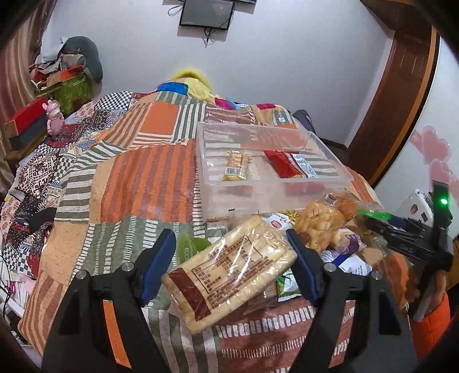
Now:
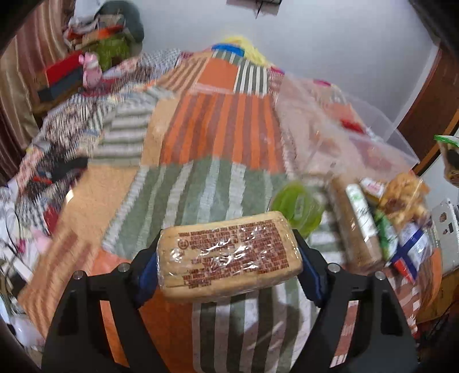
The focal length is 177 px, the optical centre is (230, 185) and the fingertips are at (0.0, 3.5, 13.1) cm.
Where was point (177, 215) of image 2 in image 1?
[111, 265]
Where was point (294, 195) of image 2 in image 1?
[182, 245]
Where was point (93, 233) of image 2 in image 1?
[63, 277]
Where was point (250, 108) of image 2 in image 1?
[171, 160]
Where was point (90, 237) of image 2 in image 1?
[62, 280]
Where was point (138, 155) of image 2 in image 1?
[87, 215]
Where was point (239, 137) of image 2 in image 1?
[155, 194]
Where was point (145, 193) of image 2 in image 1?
[93, 247]
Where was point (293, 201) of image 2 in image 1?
[183, 249]
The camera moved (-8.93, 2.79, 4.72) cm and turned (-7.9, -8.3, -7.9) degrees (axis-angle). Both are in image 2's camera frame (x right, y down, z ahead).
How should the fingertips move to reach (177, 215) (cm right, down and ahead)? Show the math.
Same point in image 1: (111, 265)
Lens distortion: too large to triangulate
Depth by eye ~ 15.9 cm
Right of the camera ~ -4.9 cm
Down from the camera ~ 2.9 cm
Offset = (right, down, depth) - fingertips = (-4.9, 2.9, 15.9) - (0.0, 3.5, 13.1) = (-4.9, -0.6, 2.8) cm
Between the fingers? no
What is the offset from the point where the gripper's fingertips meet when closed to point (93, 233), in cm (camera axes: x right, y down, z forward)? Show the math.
Same point in image 1: (63, 277)
Lens distortion: too large to triangulate
Depth by eye ~ 14.3 cm
Right of the camera ~ -14.9 cm
Down from the camera ~ 5.3 cm
Offset = (right, down, depth) - fingertips = (-14.9, 5.3, 14.3) - (0.0, 3.5, 13.1) = (-14.9, 1.8, 1.2) cm
Between the fingers? no
